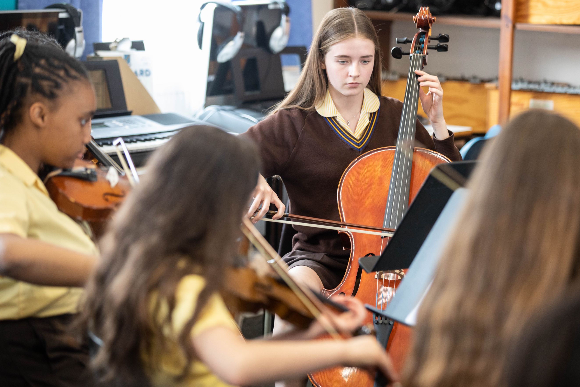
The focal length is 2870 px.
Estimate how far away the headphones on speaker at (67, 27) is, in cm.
944.1
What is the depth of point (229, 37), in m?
9.983
